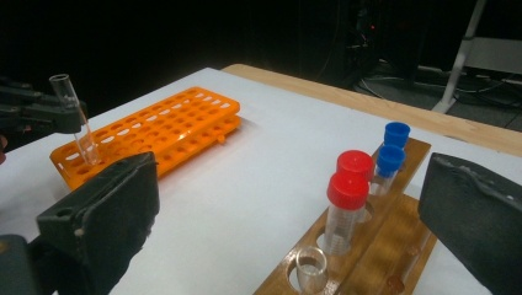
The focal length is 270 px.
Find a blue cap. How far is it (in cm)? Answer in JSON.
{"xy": [392, 156], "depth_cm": 17.5}
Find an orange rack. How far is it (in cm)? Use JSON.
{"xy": [179, 125], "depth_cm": 37.4}
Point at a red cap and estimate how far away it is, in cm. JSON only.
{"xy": [349, 187], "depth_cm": 14.0}
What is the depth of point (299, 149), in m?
0.382
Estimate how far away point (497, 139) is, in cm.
38.6
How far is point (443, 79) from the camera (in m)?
1.836
